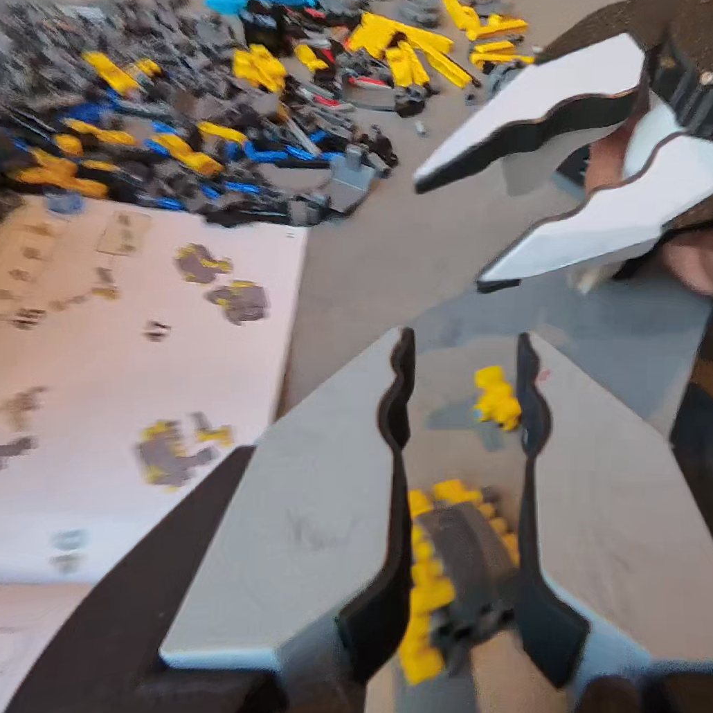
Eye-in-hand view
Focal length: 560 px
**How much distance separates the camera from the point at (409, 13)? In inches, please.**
18.5in

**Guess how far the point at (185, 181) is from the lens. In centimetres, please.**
30.7cm

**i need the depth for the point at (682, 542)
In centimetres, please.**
6.8cm

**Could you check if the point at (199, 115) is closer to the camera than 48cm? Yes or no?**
Yes

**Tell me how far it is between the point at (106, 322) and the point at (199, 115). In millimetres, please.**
155mm

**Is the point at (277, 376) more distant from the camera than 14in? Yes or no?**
No

